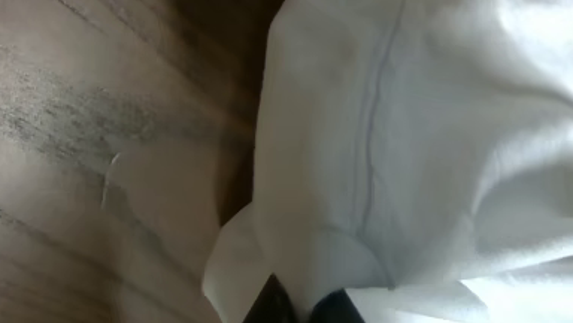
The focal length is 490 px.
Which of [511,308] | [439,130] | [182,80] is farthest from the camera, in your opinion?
[511,308]

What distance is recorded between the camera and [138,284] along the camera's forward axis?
201 millimetres

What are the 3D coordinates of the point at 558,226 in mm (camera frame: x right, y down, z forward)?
(128, 31, 225)

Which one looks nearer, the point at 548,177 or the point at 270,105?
the point at 270,105

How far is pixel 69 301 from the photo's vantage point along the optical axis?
0.196 metres

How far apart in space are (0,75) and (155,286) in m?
0.100

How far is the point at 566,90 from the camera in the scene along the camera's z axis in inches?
7.88

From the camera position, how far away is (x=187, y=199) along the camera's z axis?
190 millimetres

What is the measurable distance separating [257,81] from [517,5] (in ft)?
0.347

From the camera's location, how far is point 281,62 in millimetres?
173

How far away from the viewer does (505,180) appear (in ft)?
0.675

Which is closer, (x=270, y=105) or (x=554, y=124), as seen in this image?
(x=270, y=105)

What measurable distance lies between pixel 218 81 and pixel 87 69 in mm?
43

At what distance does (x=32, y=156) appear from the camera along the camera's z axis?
16.7 cm

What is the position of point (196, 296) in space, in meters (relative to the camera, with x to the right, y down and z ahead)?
(-0.038, 0.057, 0.212)

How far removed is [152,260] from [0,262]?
2.09 inches

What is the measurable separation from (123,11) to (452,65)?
0.122 meters

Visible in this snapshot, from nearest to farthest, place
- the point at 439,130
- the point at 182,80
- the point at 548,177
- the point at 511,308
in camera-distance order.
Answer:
the point at 182,80 < the point at 439,130 < the point at 548,177 < the point at 511,308

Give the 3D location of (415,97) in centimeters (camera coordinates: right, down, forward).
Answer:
(5.1, -2.5, 18.7)

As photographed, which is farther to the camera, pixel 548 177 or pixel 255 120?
pixel 548 177

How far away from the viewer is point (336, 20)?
0.562 ft

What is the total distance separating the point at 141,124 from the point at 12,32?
49mm

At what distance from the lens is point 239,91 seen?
0.176 meters
